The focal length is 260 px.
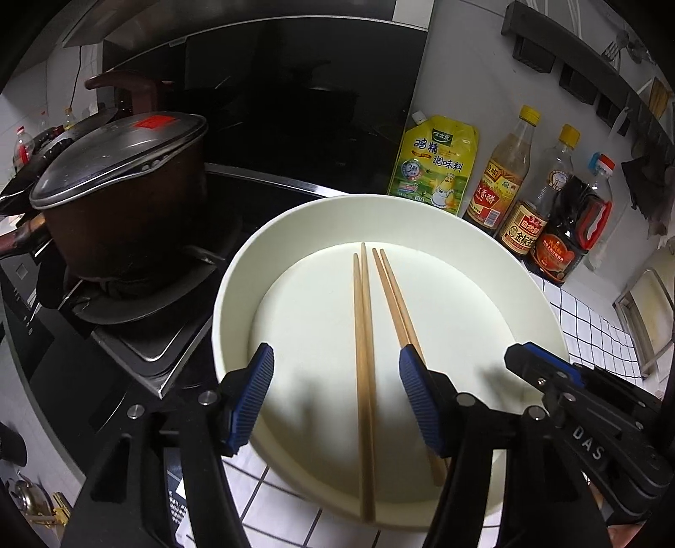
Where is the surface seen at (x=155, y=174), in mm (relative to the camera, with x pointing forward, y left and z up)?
(135, 126, 76)

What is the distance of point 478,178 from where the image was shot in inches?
14.68

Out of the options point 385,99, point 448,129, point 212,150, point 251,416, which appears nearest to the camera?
point 251,416

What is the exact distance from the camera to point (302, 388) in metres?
0.17

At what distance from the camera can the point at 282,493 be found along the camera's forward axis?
134 mm

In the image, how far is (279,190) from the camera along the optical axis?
41.5 centimetres

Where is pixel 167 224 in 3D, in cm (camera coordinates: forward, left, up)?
(17.6, 14.0, 4.9)

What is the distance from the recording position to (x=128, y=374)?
0.17 m

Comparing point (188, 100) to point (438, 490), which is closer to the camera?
point (438, 490)

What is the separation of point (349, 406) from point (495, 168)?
0.37 m

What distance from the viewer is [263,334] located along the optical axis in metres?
0.20

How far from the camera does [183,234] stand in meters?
0.20

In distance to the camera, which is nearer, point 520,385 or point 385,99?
point 520,385

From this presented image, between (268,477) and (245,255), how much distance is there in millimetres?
164

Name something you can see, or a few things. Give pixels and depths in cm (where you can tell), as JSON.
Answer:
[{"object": "cream bowl", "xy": [235, 303], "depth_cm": 16.9}, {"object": "stove pot", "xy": [117, 210]}, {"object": "chopsticks", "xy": [363, 336], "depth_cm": 20.8}]

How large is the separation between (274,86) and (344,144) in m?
0.15

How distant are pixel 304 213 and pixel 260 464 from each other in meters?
0.21

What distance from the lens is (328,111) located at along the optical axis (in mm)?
320
